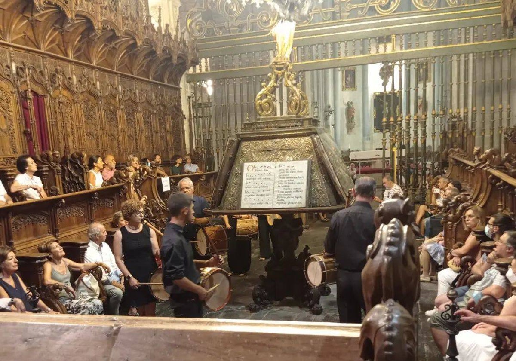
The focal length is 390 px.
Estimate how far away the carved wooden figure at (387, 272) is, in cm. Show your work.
Edges: (397, 218), (397, 302)
Physical size ≈ 16.3 cm
Apparent size = 302 - 218 = 84 px
Depth = focal length * physical size / apparent size = 390 * 16.3 / 84 = 75.7 cm
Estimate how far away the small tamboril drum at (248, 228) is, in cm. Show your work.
Edges: (236, 228), (258, 228)
Physical size ≈ 30.7 cm
Apparent size = 258 - 236 = 22 px
Depth = focal length * physical size / apparent size = 390 * 30.7 / 22 = 544.2 cm
